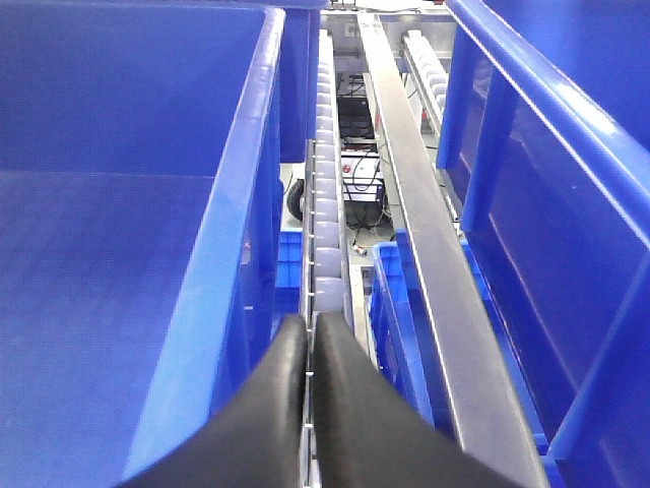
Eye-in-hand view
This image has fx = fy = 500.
- Determine whether the surface at (427, 280) or the white roller rail at (327, 218) is closer to the camera.
(A) the surface at (427, 280)
(B) the white roller rail at (327, 218)
- A
- Determine whether the surface at (204, 455) or the surface at (462, 282) is closer to the camera.
(A) the surface at (204, 455)
(B) the surface at (462, 282)
- A
- Determine whether the large blue crate at (122, 203) or the surface at (642, 300) is closer to the camera.
(A) the surface at (642, 300)
(B) the large blue crate at (122, 203)
- A
